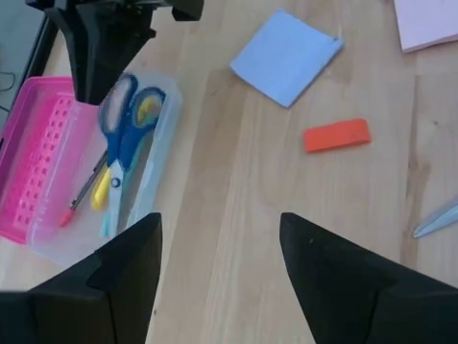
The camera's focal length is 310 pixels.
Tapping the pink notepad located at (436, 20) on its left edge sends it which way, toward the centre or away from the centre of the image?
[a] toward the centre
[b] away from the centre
b

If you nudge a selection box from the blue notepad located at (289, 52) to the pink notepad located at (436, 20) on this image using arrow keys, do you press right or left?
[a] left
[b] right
b

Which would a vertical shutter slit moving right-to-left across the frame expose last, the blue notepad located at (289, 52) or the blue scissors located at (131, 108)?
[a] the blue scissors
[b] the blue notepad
a

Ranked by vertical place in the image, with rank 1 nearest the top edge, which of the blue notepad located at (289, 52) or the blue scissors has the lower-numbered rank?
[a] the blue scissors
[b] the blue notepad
b

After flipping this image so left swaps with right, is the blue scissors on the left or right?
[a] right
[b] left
a

